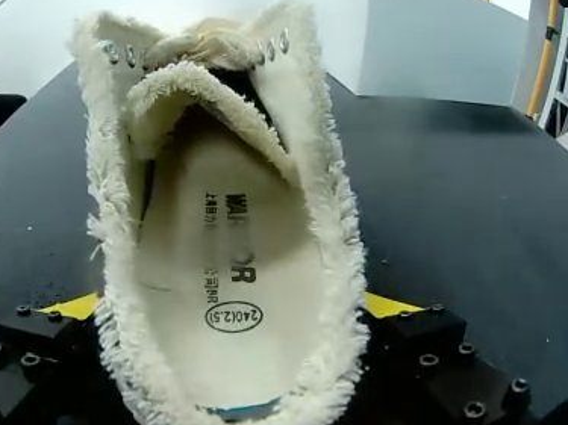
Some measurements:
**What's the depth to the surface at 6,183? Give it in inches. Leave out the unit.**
6.3

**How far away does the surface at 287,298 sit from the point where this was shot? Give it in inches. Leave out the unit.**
4.0

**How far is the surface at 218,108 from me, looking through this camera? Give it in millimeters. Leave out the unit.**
107

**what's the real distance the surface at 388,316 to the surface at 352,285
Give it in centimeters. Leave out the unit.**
1.9

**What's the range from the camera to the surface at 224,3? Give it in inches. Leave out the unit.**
43.4

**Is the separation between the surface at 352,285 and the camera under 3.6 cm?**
No

